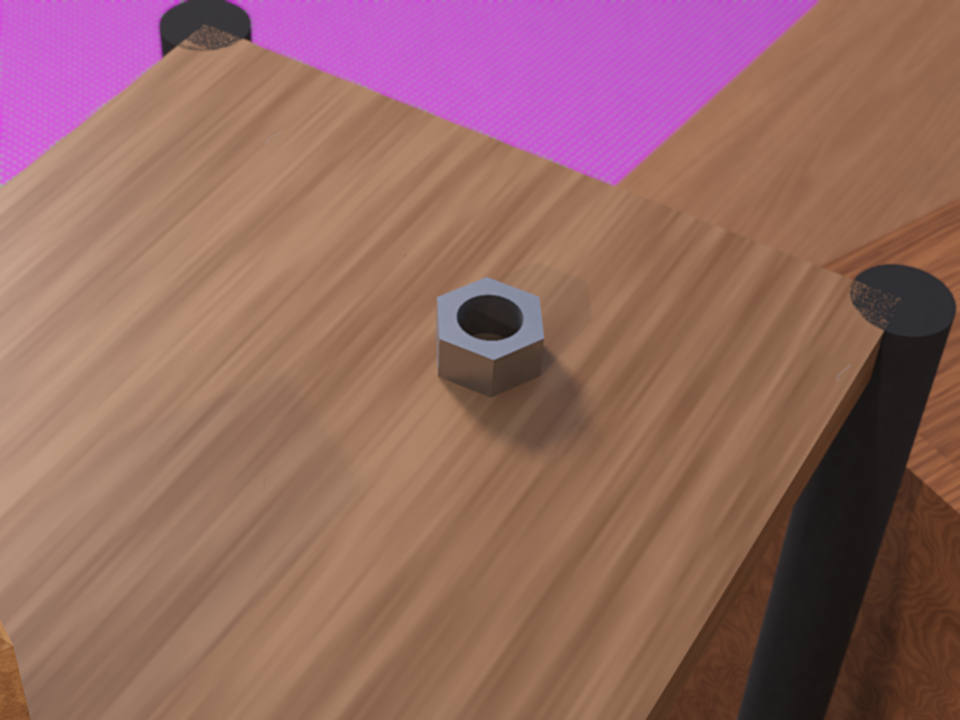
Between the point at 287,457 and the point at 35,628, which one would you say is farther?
the point at 287,457

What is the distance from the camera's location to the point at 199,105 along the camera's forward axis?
38.9cm

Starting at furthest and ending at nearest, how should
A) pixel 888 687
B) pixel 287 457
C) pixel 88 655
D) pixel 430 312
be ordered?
pixel 888 687 → pixel 430 312 → pixel 287 457 → pixel 88 655

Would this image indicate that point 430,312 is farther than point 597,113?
No

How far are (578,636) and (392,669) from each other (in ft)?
0.102

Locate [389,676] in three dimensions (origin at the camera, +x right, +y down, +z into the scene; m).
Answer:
(-0.014, 0.051, 0.286)

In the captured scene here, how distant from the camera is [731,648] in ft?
1.696

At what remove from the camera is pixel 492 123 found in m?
2.375

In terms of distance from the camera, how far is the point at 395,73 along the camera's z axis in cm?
244.3

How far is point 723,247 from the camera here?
0.364 m

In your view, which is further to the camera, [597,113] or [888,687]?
[597,113]

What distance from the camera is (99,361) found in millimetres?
333

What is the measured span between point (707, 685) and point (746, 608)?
0.047m

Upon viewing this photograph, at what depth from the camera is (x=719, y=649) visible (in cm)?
52.3

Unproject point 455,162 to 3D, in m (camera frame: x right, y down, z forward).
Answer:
(-0.005, -0.042, 0.379)

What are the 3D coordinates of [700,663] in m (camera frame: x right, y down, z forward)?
(0.066, 0.091, 0.536)

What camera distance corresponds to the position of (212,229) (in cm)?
36.0

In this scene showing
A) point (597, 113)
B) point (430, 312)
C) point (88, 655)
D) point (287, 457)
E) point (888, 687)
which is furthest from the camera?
point (597, 113)

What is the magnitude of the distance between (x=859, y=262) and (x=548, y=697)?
21.8cm

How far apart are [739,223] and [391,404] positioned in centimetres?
57.1

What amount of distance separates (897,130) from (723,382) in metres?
0.635

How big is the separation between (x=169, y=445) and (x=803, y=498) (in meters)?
0.148

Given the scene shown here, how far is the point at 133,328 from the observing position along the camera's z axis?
339 mm
